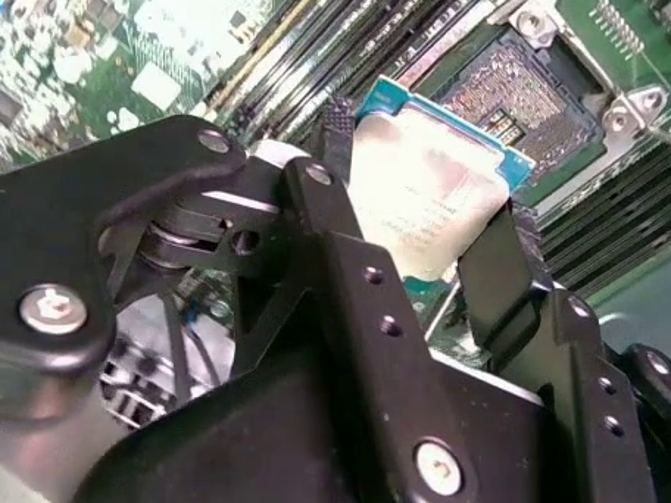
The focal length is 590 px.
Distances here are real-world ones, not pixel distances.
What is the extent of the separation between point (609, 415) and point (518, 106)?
128 mm

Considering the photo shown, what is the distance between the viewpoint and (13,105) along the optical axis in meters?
0.211

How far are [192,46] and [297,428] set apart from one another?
15.8 centimetres

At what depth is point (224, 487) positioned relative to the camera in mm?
58

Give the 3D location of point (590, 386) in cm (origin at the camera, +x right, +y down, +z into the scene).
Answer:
(4.0, 2.1, 8.9)

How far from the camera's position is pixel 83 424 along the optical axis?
0.212 ft

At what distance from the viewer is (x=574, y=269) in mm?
227

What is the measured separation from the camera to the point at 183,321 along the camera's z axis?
240 mm

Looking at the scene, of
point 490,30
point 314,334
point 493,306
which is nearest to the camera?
point 314,334

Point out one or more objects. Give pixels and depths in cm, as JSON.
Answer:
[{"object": "cpu", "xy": [423, 181], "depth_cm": 14.3}]

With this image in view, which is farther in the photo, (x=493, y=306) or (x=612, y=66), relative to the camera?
(x=612, y=66)

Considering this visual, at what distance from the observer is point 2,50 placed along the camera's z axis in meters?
0.199

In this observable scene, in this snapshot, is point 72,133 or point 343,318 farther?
point 72,133

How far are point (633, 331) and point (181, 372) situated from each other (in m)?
0.174

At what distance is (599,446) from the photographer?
0.254 feet

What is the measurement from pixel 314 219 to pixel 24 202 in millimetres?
41

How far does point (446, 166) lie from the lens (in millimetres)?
140

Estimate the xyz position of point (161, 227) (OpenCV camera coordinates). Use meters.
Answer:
(-0.029, -0.004, 0.100)
